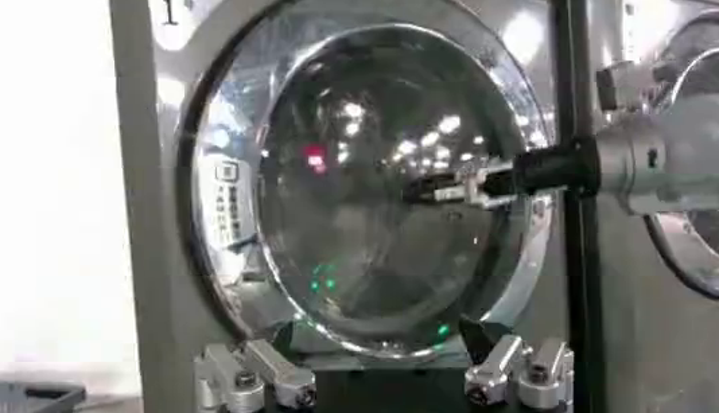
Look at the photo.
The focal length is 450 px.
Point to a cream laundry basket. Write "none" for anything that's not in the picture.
none
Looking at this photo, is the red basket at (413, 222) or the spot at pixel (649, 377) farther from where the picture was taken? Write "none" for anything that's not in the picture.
none
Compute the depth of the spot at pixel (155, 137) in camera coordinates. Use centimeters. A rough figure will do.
50 centimetres
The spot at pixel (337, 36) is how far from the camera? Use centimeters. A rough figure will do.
57 centimetres
